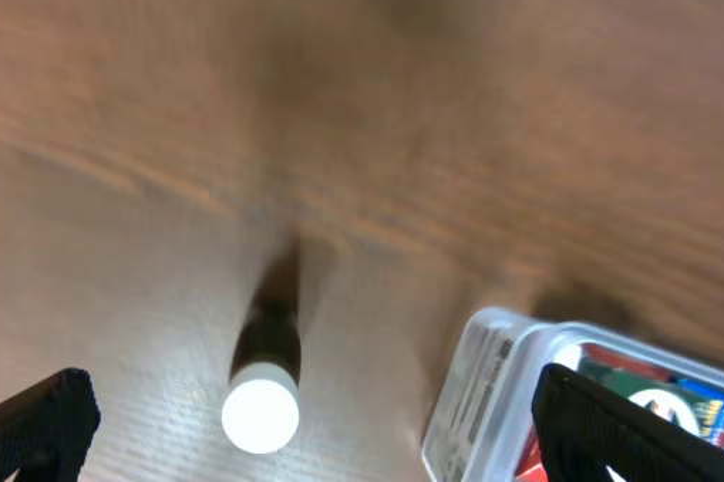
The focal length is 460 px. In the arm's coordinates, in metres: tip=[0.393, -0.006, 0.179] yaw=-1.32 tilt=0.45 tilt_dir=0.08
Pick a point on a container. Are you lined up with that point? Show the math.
Container: pixel (481, 427)
Spot straight below the gripper: (276, 277)
Error right in the image ≈ 0.099 m
Error up in the image ≈ -0.066 m
Image right, in the arm's axes = (cos(yaw), sin(yaw)) = (cos(-1.32), sin(-1.32)) = (0.248, -0.969)
Image up, in the arm's axes = (-sin(yaw), cos(yaw)) = (0.969, 0.248)
Move = error right × image right + error up × image up = 0.099 × (0.248, -0.969) + (-0.066) × (0.969, 0.248) = (-0.039, -0.112) m
Target = tip + move = (0.393, -0.006) + (-0.039, -0.112) = (0.354, -0.118) m
Length of the move = √((-0.039)² + (-0.112)²) = 0.119 m
Lined up (within 0.02 m)? 0.119 ≥ 0.02, so no
